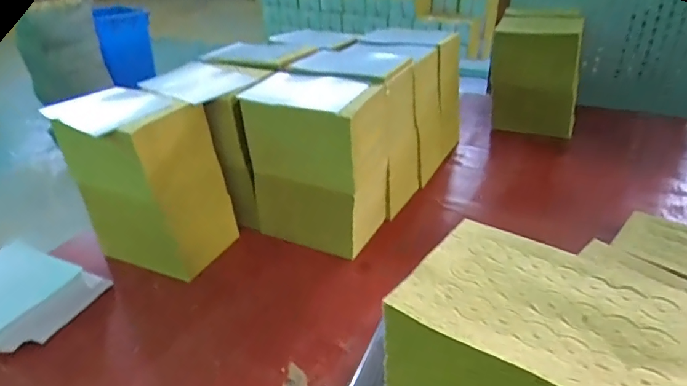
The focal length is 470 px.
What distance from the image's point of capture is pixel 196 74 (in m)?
0.73

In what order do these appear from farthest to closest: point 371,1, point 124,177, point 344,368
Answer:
1. point 371,1
2. point 124,177
3. point 344,368

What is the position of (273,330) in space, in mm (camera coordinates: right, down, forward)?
(-83, 161, 555)

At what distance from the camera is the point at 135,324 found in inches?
22.35

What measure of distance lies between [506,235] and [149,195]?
1.396 ft

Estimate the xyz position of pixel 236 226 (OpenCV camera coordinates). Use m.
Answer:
(-0.159, 0.050, 0.700)

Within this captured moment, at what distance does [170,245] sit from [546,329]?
18.92 inches

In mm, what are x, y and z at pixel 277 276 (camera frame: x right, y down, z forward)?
(-89, 115, 644)

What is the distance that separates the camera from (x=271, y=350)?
52.6cm

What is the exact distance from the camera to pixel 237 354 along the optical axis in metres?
0.52

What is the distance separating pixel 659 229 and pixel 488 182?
0.965ft

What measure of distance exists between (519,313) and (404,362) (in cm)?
7.5

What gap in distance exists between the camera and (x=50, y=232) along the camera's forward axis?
88.21 inches

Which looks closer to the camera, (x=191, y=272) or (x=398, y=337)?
(x=398, y=337)

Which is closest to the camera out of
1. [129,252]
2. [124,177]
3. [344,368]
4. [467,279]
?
[467,279]

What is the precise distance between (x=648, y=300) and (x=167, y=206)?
1.660 ft

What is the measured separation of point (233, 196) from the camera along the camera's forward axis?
2.248 feet

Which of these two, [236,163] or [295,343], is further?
[236,163]

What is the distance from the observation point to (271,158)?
24.89 inches

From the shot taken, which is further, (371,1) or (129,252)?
(371,1)

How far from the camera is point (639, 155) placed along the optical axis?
1.10 metres

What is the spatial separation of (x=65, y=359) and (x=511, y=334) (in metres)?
0.49

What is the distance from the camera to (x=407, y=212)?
0.78 metres
